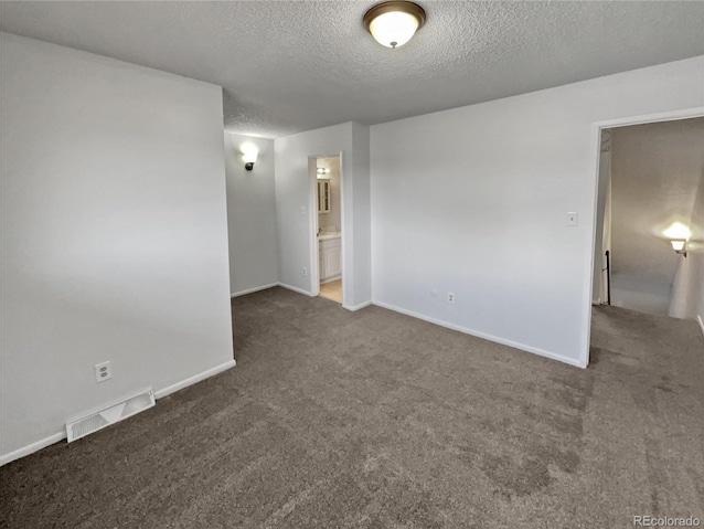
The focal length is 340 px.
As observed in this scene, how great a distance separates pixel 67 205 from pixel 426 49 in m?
2.38

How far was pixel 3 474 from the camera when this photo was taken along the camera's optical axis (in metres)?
1.90

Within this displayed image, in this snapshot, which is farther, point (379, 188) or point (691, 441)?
point (379, 188)

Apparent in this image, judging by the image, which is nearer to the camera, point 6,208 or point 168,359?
point 6,208

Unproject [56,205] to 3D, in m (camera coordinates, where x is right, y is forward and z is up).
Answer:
(-1.77, 2.05, 0.35)

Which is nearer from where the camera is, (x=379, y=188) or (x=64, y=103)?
(x=64, y=103)

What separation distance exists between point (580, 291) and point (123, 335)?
3.61 m

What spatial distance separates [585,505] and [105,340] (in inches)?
117

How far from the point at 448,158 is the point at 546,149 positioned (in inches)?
37.5

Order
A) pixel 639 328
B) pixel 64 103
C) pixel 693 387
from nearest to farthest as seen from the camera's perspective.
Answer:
pixel 64 103, pixel 693 387, pixel 639 328

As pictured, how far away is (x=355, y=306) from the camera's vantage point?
14.7 feet

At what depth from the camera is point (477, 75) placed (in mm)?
2528

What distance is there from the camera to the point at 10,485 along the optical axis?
1821 mm

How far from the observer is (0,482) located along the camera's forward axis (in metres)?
1.84

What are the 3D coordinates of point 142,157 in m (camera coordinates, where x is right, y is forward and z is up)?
(-1.45, 2.37, 0.74)

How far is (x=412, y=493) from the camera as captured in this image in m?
1.75

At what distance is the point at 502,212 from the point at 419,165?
109 centimetres

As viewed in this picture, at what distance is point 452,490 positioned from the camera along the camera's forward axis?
1.76 metres

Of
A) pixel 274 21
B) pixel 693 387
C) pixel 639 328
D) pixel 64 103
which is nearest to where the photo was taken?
pixel 274 21

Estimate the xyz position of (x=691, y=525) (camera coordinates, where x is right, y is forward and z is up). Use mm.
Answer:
(1545, 1558, -1186)

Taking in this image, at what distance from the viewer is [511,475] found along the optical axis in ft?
6.06

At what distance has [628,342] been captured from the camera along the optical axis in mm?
3425

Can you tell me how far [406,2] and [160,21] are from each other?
1232mm
